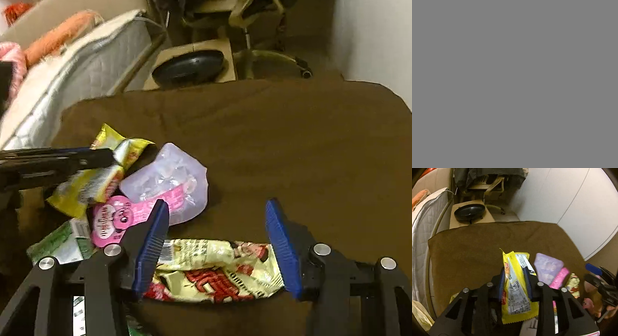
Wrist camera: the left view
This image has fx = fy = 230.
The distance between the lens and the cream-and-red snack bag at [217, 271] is 145 mm.
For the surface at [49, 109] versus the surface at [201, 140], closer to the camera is the surface at [201, 140].
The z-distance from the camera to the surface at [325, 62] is 1153 mm.
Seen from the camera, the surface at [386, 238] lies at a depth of 149 mm.
